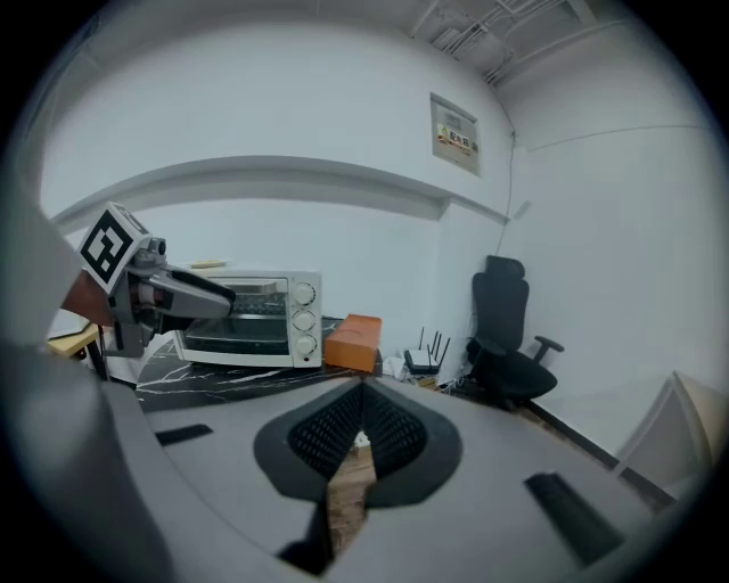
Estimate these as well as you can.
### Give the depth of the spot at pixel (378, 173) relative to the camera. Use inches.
31 inches

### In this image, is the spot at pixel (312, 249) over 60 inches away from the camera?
no

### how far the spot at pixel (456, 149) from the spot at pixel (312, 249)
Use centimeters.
114 centimeters

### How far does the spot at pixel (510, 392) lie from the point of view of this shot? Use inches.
27 inches

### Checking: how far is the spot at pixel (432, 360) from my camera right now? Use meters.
1.01 meters

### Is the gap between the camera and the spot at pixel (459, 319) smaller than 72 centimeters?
no

